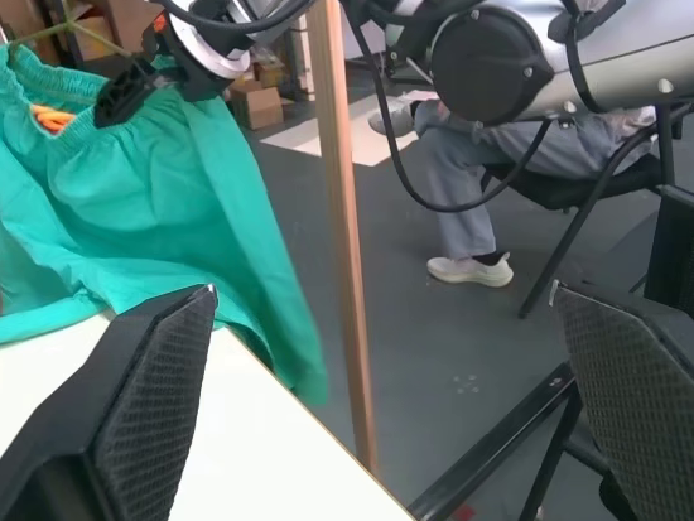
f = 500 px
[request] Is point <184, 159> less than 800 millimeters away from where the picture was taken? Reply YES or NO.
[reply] YES
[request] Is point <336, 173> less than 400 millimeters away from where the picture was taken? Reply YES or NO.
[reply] NO
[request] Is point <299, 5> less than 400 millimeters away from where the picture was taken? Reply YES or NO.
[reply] YES
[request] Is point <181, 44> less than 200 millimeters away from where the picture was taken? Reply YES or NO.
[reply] NO
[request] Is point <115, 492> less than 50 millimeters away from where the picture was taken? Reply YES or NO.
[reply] NO
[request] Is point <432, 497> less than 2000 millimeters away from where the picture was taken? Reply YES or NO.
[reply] YES
